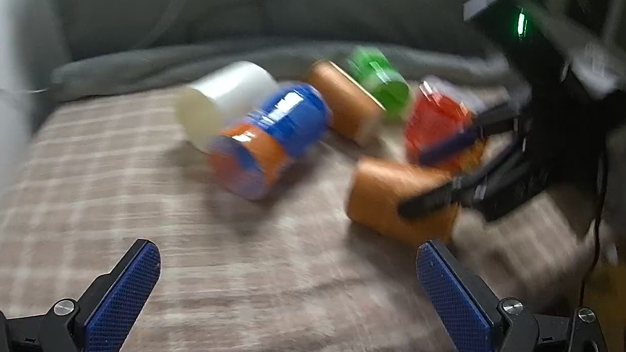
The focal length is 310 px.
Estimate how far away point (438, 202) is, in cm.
18.7
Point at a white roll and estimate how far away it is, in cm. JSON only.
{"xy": [215, 101], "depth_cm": 27.6}
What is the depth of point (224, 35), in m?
0.448
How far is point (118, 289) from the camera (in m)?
0.074
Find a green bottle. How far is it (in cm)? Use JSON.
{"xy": [370, 68], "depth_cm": 38.7}
